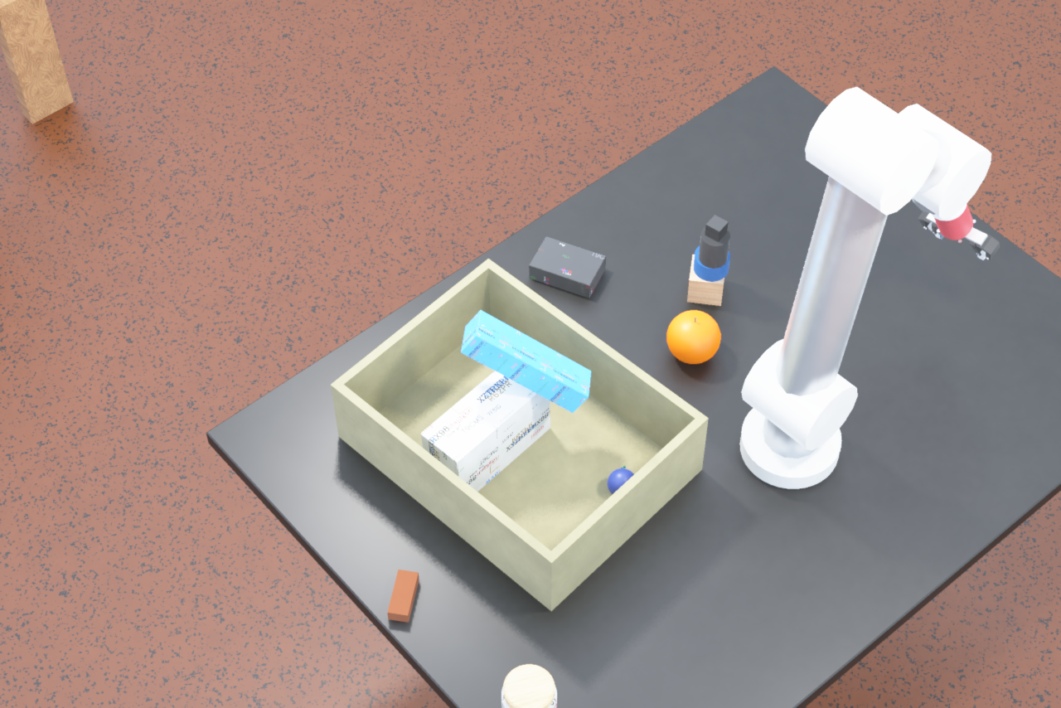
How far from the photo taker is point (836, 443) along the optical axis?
2.470 metres

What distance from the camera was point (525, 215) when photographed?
12.154 feet

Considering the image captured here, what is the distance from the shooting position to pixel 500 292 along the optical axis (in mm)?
2570

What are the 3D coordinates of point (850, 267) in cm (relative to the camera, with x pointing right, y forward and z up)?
(38.0, 218.1, 10.3)

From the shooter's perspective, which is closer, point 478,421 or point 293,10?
point 478,421

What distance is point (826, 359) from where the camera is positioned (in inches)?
90.57

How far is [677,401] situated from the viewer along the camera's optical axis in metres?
2.409

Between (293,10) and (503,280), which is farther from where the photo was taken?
(293,10)

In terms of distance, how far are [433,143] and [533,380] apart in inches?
59.77

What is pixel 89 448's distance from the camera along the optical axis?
3364 mm

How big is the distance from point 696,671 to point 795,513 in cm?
27.4

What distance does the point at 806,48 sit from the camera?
13.111 feet

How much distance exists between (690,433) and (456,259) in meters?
1.337

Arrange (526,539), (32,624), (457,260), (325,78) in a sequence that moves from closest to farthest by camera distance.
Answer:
(526,539)
(32,624)
(457,260)
(325,78)

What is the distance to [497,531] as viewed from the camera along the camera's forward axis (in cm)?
232.4

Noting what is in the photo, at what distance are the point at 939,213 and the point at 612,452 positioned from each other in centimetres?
54.5

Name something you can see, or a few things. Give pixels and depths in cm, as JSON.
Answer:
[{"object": "cylinder", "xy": [714, 250], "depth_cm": 257.3}]

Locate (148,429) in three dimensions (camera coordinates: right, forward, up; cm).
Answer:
(-70.6, 339.0, -13.9)
